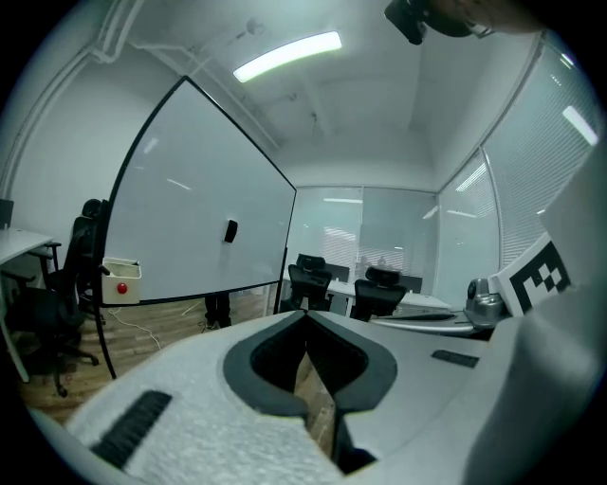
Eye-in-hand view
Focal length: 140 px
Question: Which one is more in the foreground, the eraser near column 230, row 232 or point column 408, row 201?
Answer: I'd say the eraser near column 230, row 232.

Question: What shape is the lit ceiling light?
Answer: It is a long, narrow strip that looks slightly curved in this view.

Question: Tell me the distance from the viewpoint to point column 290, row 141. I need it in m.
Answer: The depth is 2.68 m.

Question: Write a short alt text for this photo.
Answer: A fisheye view past a dark gripper into an office with a whiteboard, desks and black chairs.

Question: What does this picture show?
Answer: It shows an office room seen through a wide-angle camera, with a gripper in the foreground, a large whiteboard on the left, and desks and chairs near glass partitions at the back.

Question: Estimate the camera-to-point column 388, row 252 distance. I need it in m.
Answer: I'd estimate 1.88 m.

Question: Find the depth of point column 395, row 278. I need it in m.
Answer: 1.17 m.

